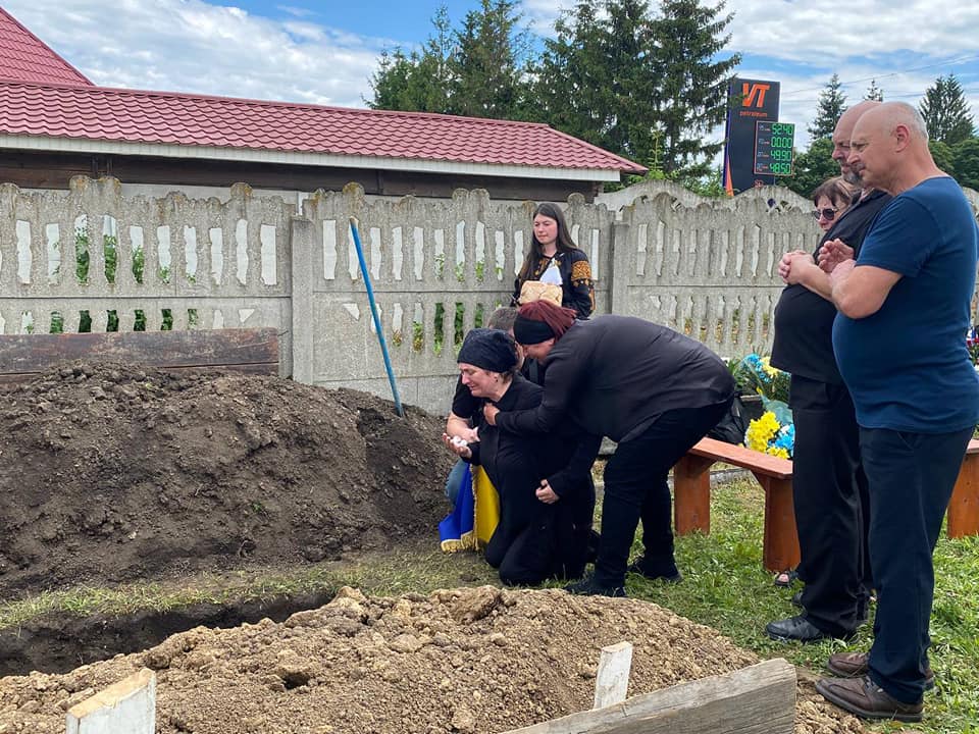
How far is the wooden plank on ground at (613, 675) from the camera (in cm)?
204.7
